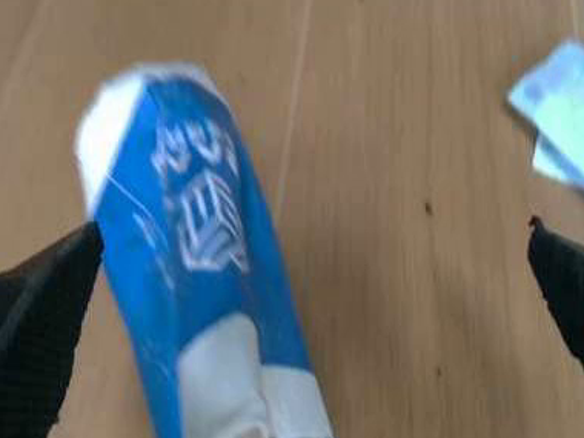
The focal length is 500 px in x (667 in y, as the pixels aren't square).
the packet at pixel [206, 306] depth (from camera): 150 millimeters
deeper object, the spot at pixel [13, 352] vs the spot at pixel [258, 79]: the spot at pixel [258, 79]
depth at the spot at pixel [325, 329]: 217 millimeters
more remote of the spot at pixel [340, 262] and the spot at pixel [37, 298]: the spot at pixel [340, 262]
